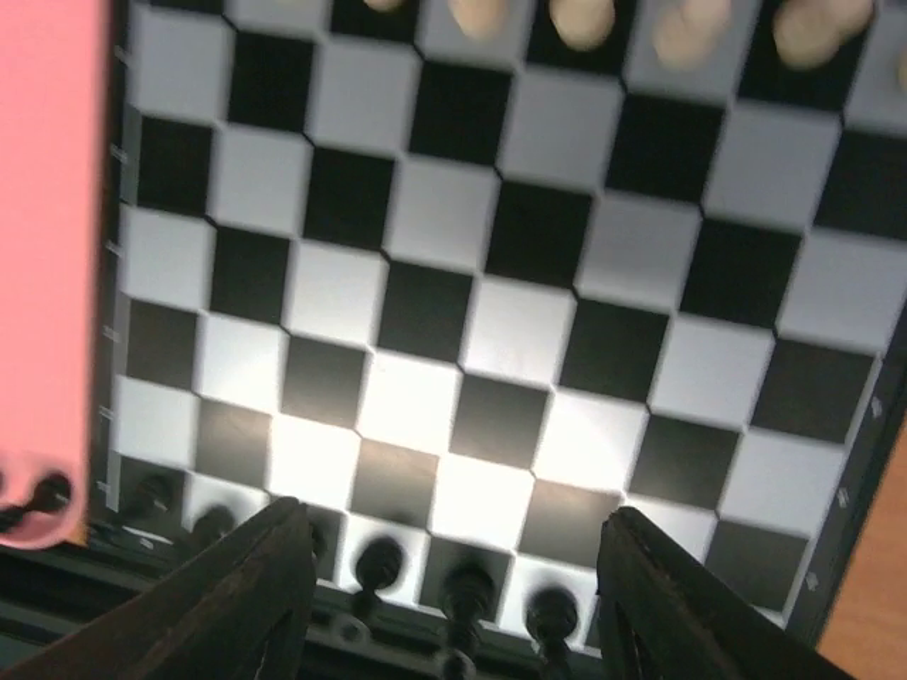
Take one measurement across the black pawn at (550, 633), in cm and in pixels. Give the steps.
Physical size ≈ 1.5 cm
Edges: (529, 633), (573, 633)
Apparent size = 573 − 529 = 44 px
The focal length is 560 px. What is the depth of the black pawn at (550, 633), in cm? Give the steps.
Distance = focal length × physical size ÷ apparent size = 560 × 1.5 ÷ 44 = 19.1 cm
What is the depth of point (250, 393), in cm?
20.1
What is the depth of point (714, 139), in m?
0.164
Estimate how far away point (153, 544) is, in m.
0.220
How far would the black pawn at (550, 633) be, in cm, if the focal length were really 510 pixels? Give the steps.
Distance = focal length × physical size ÷ apparent size = 510 × 1.5 ÷ 44 = 17.4 cm
